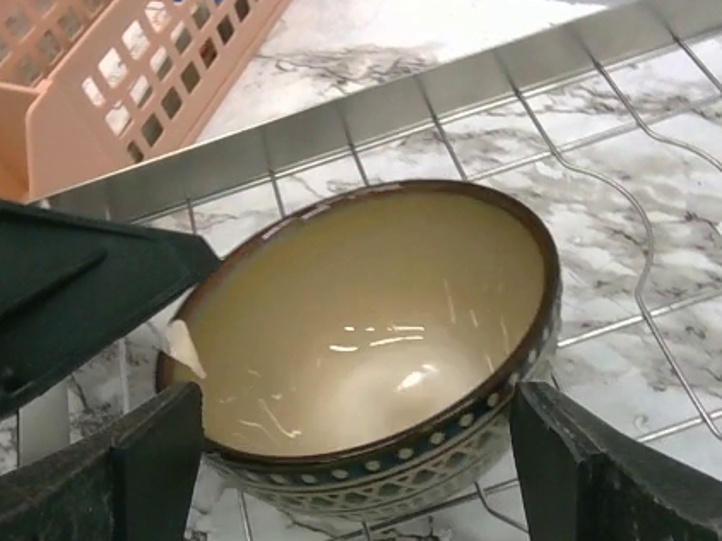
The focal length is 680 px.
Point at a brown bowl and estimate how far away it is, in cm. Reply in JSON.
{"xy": [368, 334], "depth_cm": 21.3}
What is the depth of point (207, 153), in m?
0.275
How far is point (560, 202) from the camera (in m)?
0.322
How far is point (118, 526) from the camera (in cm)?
10.0
